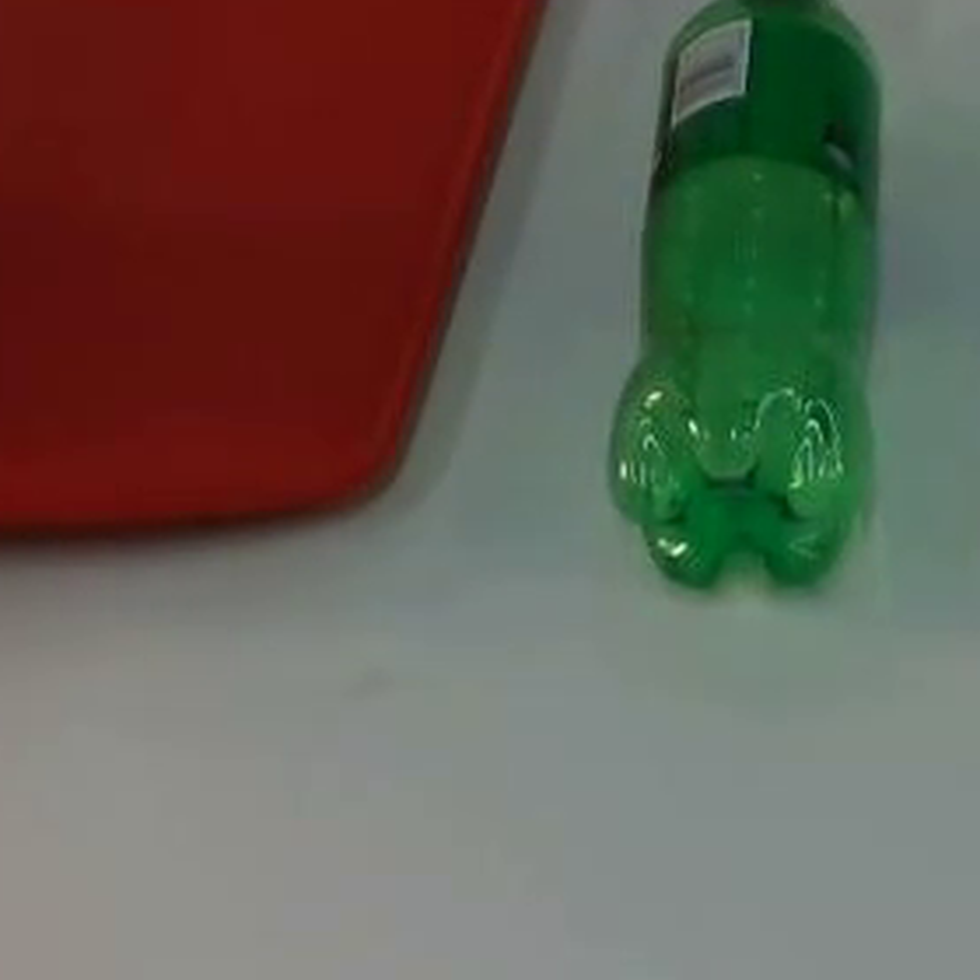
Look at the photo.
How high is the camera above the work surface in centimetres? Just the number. 38.5
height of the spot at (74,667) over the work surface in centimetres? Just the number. 0.0
